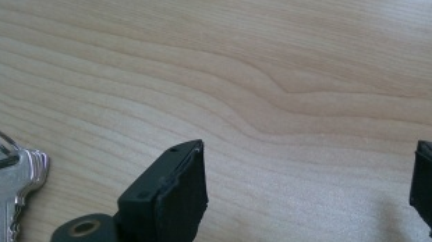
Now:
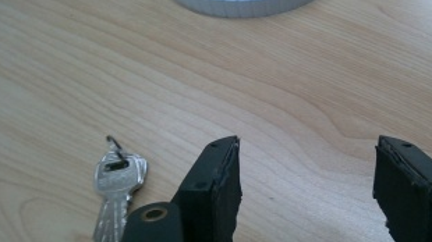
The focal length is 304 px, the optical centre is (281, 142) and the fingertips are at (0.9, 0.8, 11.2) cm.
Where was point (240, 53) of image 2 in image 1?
[162, 22]
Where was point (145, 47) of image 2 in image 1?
[52, 31]
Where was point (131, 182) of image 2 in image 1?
[21, 181]
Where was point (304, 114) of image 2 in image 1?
[238, 76]
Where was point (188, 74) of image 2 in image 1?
[102, 52]
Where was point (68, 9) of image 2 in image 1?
out of view
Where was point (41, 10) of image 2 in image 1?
out of view
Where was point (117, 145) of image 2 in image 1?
[8, 140]
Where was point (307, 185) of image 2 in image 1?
[247, 155]
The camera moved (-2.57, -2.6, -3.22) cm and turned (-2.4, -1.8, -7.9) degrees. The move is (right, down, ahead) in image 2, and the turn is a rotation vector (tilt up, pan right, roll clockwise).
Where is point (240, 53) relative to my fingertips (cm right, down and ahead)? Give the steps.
Match in image 1: (162, 22)
Lens distortion: small
Without the rotation = (162, 22) rotated by (2.4, 1.8, 7.9) degrees = (189, -6)
Disparity in y = -6 − 53 = -59 px
Pixels from centre = -6 − 142 = -148 px
Depth = (focal length × move down − pixels from centre × move ahead) ÷ disparity = (304 × (-2.6) − (-148) × (-3.22)) ÷ (-59) = (-790.4 − 476.56) ÷ (-59) = -1266.96 ÷ (-59) = 21.5 cm
Right of the camera = (x − centre x) × depth ÷ focal length = (240 − 281) × 21.5 ÷ 304 = -2.9 cm
Down from the camera = (y − centre y) × depth ÷ focal length = (53 − 142) × 21.5 ÷ 304 = -6.3 cm
From the fingertips = (right, down, depth) − fingertips = (-2.9, -6.3, 21.5) − (0.9, 0.8, 11.2) = (-3.8, -7.1, 10.3) cm
Would closing now pinch that exact spot? no
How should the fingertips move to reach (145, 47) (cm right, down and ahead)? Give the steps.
Match in image 1: (52, 31)
Lens distortion: small
Without the rotation = (52, 31) rotated by (2.4, 1.8, 7.9) degrees = (81, -11)
Disparity in x = 81 − 145 = -64 px
Pixels from centre = 81 − 281 = -200 px
Depth = (focal length × move right − pixels from centre × move ahead) ÷ disparity = (304 × (-2.57) − (-200) × (-3.22)) ÷ (-64) = (-781.28 − 644) ÷ (-64) = -1425.28 ÷ (-64) = 22.3 cm
Right of the camera = (x − centre x) × depth ÷ focal length = (145 − 281) × 22.3 ÷ 304 = -10.0 cm
Down from the camera = (y − centre y) × depth ÷ focal length = (47 − 142) × 22.3 ÷ 304 = -7.0 cm
From the fingertips = (right, down, depth) − fingertips = (-10.0, -7.0, 22.3) − (0.9, 0.8, 11.2) = (-10.9, -7.8, 11.1) cm
Would closing now pinch that exact spot? no
